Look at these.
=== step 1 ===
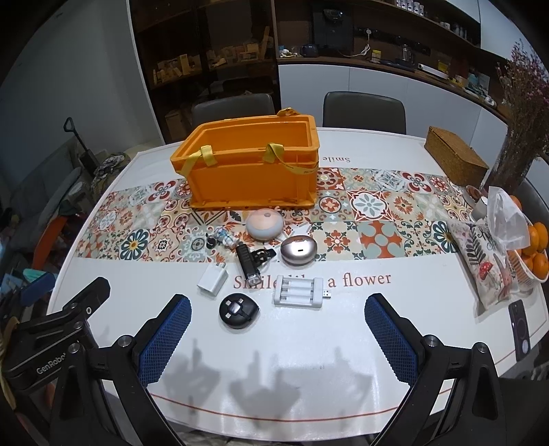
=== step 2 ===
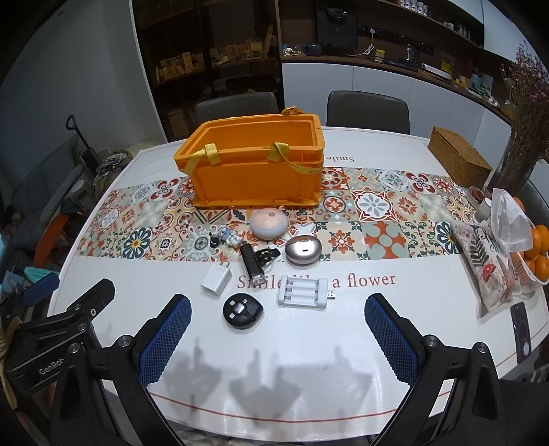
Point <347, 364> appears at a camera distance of 25.6 cm.
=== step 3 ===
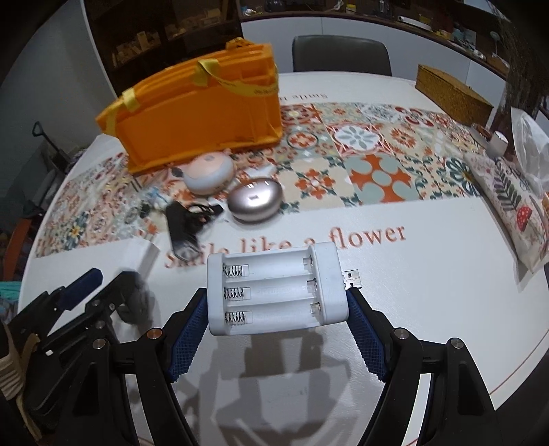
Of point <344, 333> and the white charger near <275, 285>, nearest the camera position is the white charger near <275, 285>.
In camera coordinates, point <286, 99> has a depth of 41.1 cm.
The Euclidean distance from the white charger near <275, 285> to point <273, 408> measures 12.3 cm.
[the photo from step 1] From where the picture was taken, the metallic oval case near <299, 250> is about 35.5 cm away.
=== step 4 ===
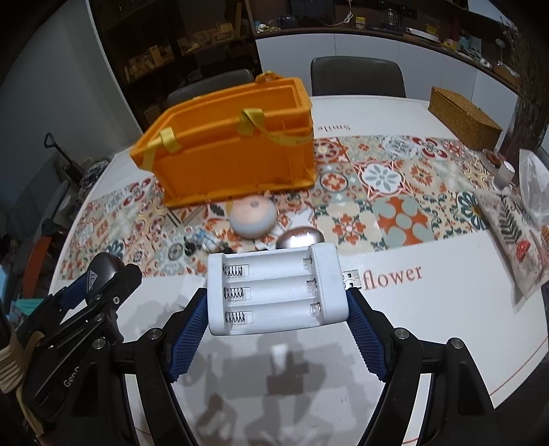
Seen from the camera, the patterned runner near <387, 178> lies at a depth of 34.1 cm.
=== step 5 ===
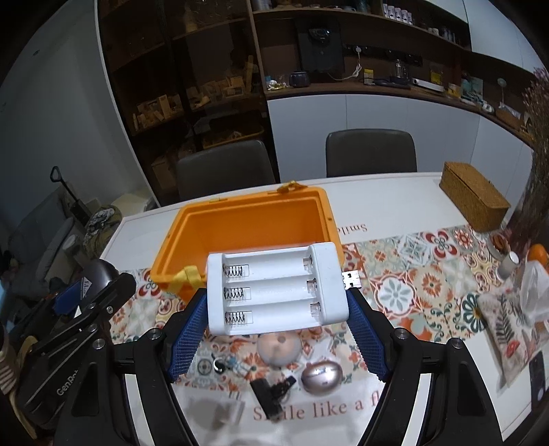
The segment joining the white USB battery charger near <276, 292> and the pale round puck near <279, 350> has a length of 23.6 cm.
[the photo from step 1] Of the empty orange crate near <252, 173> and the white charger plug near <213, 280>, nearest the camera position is the white charger plug.
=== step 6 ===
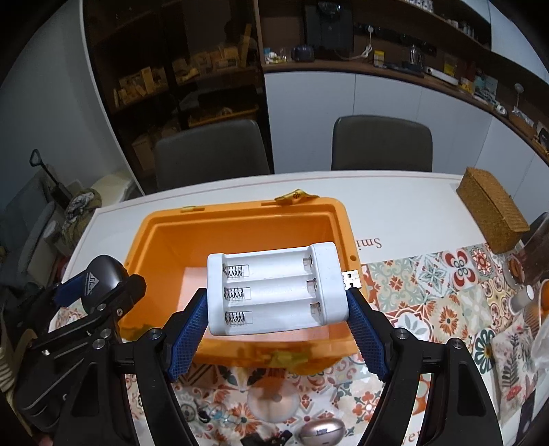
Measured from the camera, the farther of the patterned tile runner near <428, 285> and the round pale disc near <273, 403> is the patterned tile runner.
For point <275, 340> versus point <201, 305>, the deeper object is point <275, 340>.
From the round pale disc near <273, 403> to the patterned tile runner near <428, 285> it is 34.1 cm.
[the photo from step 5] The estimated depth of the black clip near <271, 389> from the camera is 25.6 cm.
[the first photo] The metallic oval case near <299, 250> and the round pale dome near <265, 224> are 8.4 cm apart.
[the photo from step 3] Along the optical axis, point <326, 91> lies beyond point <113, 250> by 18.7 cm.
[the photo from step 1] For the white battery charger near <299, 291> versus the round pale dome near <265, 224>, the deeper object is the round pale dome.
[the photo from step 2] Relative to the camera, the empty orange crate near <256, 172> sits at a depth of 38.9 cm.
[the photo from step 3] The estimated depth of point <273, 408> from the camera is 13.7 cm.
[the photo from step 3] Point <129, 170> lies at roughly 31.4 cm from the camera.
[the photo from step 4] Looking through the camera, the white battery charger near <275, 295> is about 11.1 cm away.
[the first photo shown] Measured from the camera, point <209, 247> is 40.7 cm away.
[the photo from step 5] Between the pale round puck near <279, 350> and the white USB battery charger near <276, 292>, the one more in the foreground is the white USB battery charger.
